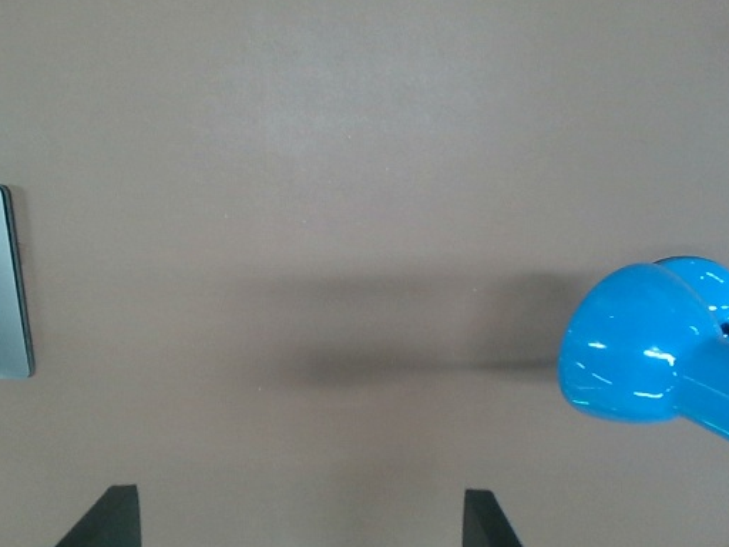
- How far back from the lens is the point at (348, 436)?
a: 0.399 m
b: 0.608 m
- b
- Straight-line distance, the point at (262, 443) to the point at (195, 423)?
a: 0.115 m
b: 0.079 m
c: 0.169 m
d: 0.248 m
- b
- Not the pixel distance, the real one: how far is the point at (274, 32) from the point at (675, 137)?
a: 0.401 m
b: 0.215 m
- a
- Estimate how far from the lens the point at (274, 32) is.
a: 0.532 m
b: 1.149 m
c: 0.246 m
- a
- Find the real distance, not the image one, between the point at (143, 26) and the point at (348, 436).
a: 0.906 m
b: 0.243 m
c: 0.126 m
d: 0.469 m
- d
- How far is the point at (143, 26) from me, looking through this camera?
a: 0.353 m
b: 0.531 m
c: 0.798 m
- b
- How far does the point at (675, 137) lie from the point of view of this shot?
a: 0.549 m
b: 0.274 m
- a
